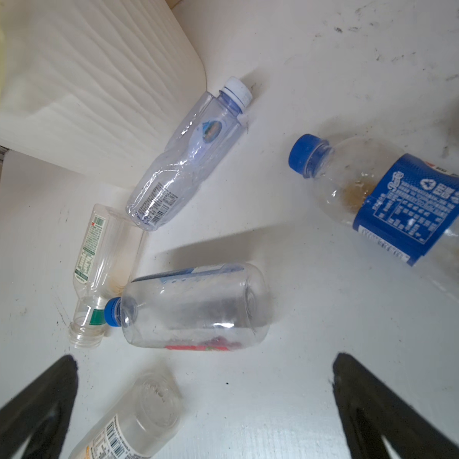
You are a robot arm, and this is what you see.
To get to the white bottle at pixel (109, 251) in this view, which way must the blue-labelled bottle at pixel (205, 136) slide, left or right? Left
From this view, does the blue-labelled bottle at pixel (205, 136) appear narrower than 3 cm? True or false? False
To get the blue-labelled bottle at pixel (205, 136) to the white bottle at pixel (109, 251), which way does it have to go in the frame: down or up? Down
